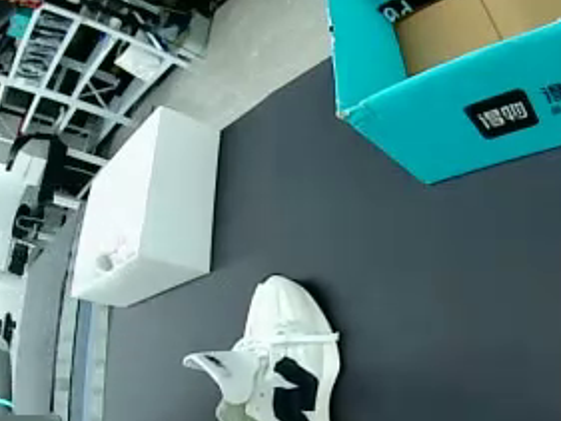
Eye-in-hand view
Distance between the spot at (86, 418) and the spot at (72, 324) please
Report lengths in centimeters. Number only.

40.8

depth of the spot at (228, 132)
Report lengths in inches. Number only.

32.5

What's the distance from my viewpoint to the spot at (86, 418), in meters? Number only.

1.003

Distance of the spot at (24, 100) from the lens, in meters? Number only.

4.434

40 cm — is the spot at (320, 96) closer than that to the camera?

nope

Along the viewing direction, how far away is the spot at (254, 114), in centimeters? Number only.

77.9

